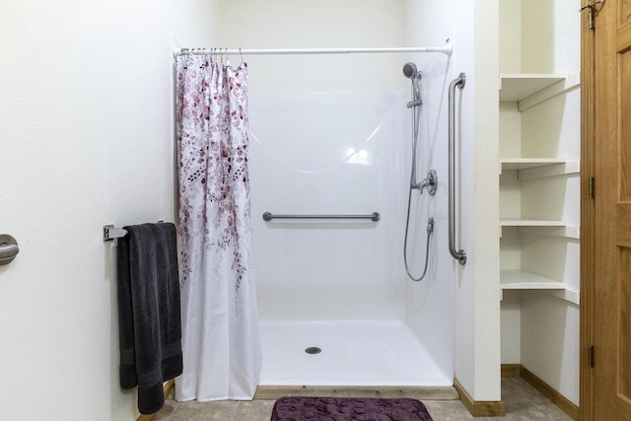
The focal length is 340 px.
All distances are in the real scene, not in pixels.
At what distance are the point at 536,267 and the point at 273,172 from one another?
1.84 m

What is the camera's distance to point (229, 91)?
1.64 m

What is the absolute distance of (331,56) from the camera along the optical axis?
2.65 metres

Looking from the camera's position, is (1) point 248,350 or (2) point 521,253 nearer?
(1) point 248,350

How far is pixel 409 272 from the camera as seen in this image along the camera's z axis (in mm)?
2469

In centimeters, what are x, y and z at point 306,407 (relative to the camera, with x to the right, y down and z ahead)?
(-4, 92, 156)

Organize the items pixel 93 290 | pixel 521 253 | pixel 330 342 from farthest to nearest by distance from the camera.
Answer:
pixel 330 342 > pixel 521 253 > pixel 93 290

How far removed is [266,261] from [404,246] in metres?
1.07

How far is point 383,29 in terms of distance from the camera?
2.67 meters

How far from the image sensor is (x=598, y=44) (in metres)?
1.38

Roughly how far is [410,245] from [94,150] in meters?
2.05

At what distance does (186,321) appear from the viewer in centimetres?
163

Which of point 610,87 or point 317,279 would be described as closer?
point 610,87

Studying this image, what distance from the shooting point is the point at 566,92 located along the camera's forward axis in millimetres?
1606

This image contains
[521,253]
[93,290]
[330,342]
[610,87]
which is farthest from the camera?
[330,342]

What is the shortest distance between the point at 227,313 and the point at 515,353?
65.1 inches

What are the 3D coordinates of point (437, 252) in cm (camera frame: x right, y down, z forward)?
(72, 25, 198)

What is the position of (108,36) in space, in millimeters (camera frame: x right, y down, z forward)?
(-714, -600, 1161)

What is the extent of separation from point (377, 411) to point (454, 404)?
39 centimetres

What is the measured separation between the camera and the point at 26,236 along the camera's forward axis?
2.72ft

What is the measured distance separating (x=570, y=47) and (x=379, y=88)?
4.23 ft

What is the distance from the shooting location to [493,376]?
1.52 m

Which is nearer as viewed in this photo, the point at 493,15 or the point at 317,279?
the point at 493,15
